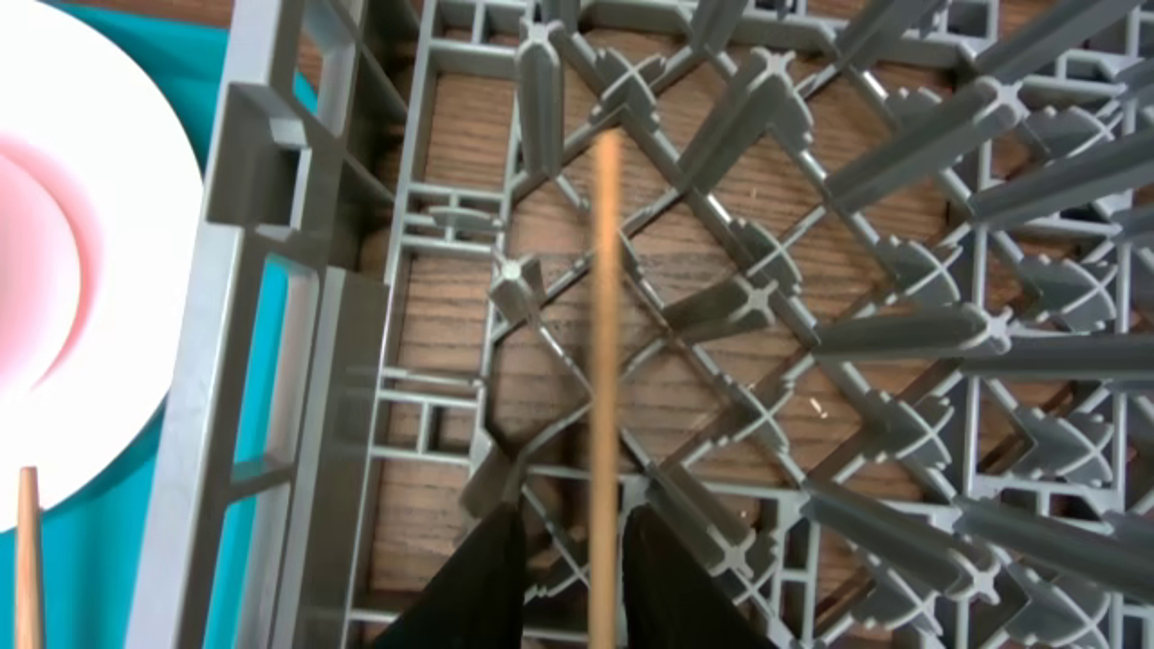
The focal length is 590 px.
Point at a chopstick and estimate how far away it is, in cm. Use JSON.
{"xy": [29, 579], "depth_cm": 17.3}
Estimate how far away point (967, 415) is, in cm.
19.9
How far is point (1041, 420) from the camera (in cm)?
19.1
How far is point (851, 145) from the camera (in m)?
0.219
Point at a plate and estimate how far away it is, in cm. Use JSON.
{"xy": [94, 137], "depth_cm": 20.9}
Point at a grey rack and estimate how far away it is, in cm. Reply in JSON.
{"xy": [970, 565], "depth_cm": 11.9}
